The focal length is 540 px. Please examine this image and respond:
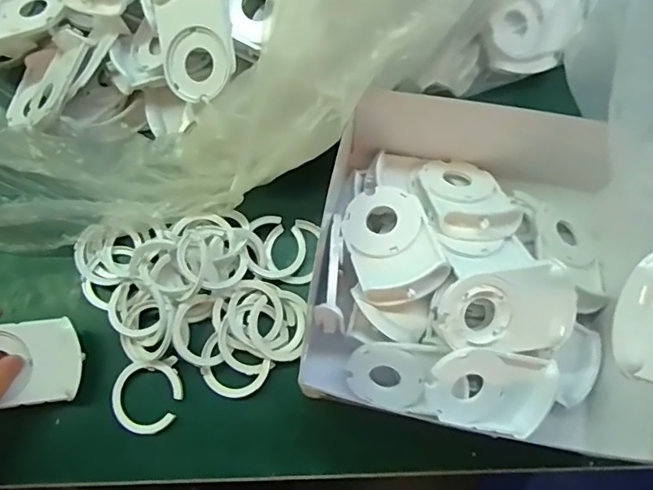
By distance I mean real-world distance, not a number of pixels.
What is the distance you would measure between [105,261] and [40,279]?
0.063m

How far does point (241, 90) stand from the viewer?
1.223ft

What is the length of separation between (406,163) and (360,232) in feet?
0.281

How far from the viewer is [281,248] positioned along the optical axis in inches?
16.86

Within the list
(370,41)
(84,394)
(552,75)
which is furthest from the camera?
(552,75)

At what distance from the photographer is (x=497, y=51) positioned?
17.66 inches

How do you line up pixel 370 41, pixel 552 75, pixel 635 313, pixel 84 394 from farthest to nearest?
pixel 552 75, pixel 84 394, pixel 370 41, pixel 635 313

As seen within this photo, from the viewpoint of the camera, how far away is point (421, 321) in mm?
372

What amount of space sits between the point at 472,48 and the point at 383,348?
27.0cm

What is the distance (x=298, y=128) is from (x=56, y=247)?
217 mm

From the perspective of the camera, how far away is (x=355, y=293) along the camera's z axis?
370mm

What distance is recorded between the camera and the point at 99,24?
17.54 inches

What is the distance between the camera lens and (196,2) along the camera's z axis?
37.7 cm

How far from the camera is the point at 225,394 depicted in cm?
38.8

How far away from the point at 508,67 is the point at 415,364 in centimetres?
25.9

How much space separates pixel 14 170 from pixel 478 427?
1.293 feet

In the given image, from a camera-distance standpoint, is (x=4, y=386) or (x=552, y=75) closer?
(x=4, y=386)

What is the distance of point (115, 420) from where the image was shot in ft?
1.246

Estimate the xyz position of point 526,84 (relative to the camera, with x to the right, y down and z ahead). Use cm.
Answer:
(17.1, -13.7, 47.4)

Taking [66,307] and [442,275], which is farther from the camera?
[66,307]

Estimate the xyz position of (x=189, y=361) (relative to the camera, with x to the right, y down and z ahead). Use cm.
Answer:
(-9.9, 8.4, 38.7)

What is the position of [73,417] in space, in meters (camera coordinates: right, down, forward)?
(-0.181, 0.123, 0.380)

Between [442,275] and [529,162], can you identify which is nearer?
[442,275]
